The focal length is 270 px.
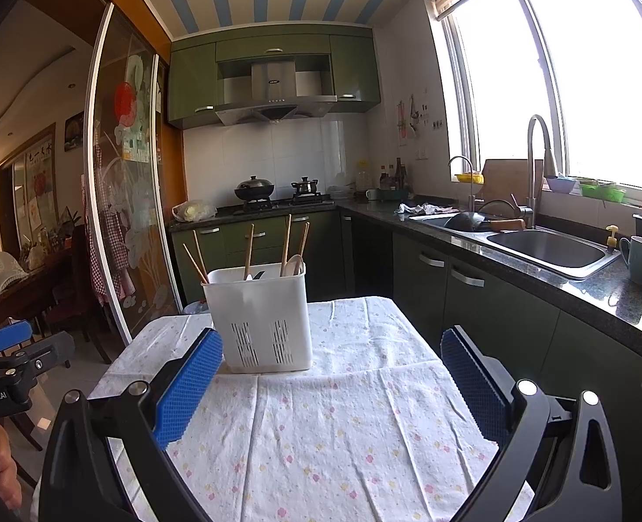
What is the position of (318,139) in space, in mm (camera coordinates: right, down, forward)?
(-28, -1134, 2339)

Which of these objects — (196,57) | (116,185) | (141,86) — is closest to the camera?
(116,185)

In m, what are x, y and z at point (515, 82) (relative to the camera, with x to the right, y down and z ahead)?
(0.996, -0.921, 0.881)

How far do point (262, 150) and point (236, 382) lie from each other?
7.466 feet

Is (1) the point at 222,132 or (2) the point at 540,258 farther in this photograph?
(1) the point at 222,132

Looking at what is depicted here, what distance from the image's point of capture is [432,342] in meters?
0.887

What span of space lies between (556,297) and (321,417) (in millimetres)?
461

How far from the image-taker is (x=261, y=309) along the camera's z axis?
356 millimetres

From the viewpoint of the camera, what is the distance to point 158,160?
1.652m

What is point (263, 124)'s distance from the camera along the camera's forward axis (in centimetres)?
220.3

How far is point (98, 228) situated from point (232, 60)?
1670 millimetres

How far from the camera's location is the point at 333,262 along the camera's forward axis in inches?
82.67

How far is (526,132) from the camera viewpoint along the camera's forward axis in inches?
36.92

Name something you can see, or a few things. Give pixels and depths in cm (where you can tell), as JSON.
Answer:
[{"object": "tall faucet", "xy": [532, 177], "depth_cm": 73.2}, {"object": "white cloth", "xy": [331, 441], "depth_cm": 26.2}, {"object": "steel sink", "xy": [550, 248], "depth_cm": 69.9}, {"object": "green mug", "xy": [640, 259]}, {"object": "pale spoon", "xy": [294, 263]}]

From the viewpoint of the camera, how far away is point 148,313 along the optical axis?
4.432ft

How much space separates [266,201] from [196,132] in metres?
1.002

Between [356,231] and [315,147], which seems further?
[315,147]

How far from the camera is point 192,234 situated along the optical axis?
5.975 feet
